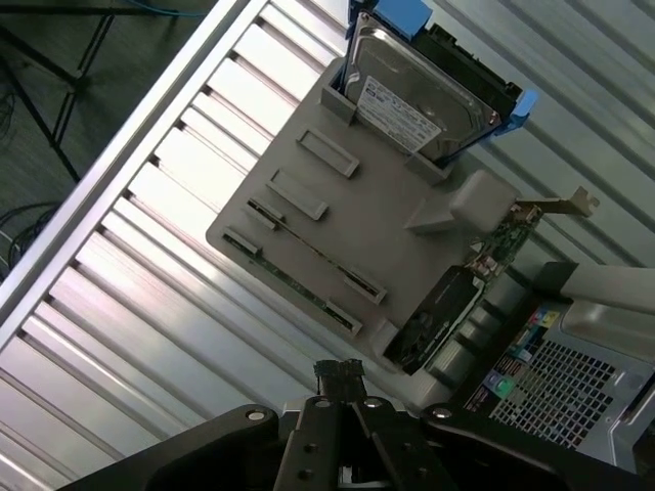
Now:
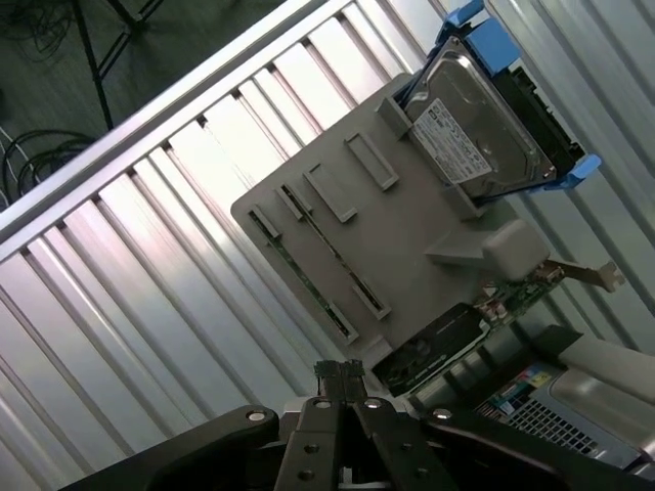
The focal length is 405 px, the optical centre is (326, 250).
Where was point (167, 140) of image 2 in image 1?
[126, 188]
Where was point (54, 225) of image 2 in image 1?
[42, 300]
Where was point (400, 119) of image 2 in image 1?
[343, 104]
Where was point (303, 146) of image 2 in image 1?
[259, 157]
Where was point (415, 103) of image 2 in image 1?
[351, 86]
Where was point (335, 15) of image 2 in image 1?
[254, 21]
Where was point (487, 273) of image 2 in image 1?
[468, 231]
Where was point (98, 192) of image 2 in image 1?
[75, 257]
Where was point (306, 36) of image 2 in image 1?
[232, 49]
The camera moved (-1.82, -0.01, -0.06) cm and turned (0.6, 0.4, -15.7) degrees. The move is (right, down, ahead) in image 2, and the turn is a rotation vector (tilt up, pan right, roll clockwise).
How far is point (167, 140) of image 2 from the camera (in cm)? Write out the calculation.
Match in image 1: (126, 188)
Lens distortion: small
Without the rotation = (126, 188) rotated by (-0.6, -0.4, 15.7) degrees = (147, 140)
Disparity in x = 147 − 167 = -20 px
Pixels from centre = 147 − 326 = -179 px
Depth = (focal length × move right − pixels from centre × move ahead) / disparity = (405 × (-1.82) − (-179) × (-0.06)) / (-20) = (-737.1 − 10.74) / (-20) = -747.84 / (-20) = 37.4 cm
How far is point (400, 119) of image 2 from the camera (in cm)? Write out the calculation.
Match in image 1: (343, 104)
Lens distortion: small
Without the rotation = (343, 104) rotated by (-0.6, -0.4, 15.7) degrees = (378, 118)
Disparity in x = 378 − 400 = -22 px
Pixels from centre = 378 − 326 = 52 px
Depth = (focal length × move right − pixels from centre × move ahead) / disparity = (405 × (-1.82) − 52 × (-0.06)) / (-22) = (-737.1 − (-3.12)) / (-22) = -733.98 / (-22) = 33.4 cm
